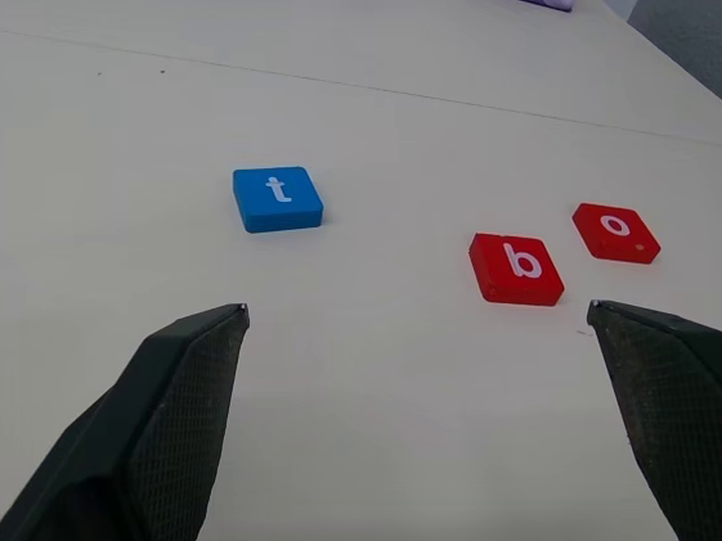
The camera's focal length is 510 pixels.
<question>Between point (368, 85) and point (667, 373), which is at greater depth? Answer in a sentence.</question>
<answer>The more distant is point (368, 85).</answer>
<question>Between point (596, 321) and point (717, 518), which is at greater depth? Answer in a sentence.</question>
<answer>The more distant is point (596, 321).</answer>
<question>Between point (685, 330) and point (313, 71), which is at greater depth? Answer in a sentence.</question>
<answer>The more distant is point (313, 71).</answer>
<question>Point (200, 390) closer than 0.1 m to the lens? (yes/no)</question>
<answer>yes</answer>
